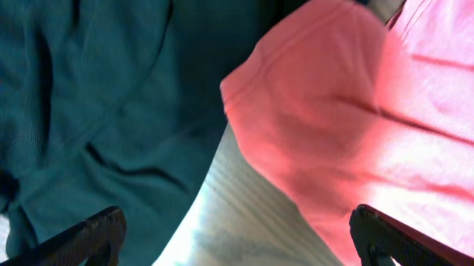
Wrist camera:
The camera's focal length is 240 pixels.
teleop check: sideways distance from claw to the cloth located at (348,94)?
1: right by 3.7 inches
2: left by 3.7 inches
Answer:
1
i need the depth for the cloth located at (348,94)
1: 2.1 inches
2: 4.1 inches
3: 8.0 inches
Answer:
3
